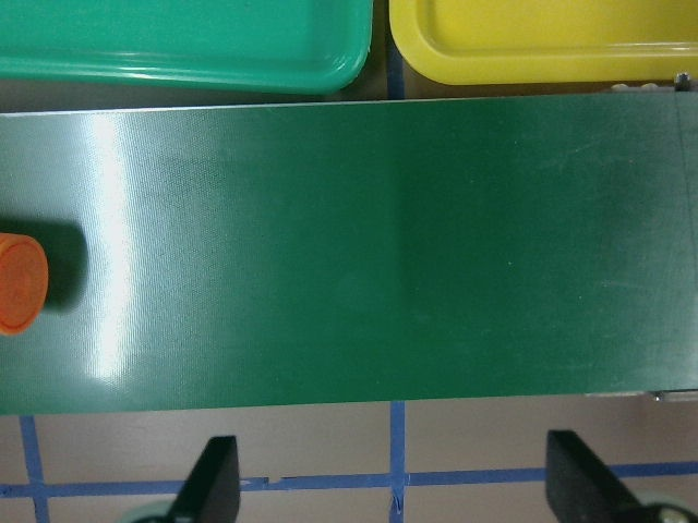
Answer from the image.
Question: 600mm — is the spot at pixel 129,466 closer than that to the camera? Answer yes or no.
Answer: yes

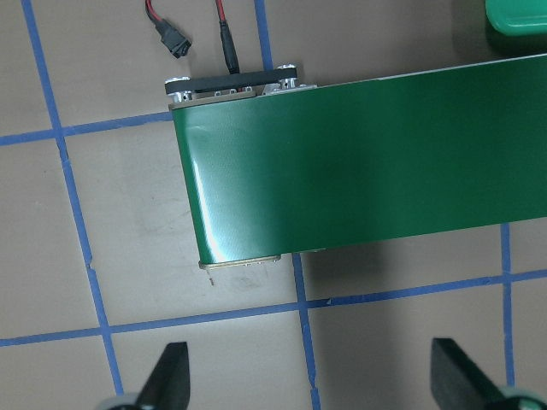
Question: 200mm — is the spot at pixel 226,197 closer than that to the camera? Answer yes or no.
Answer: no

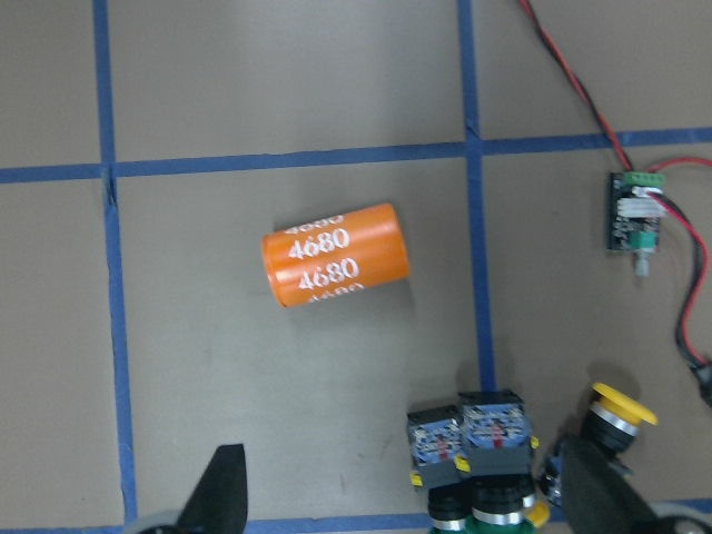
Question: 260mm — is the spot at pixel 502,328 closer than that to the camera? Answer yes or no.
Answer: no

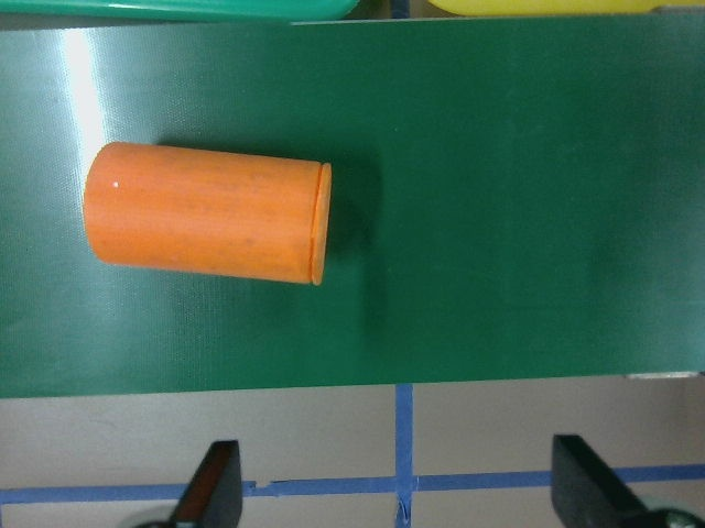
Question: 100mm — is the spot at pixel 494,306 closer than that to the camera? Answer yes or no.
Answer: no

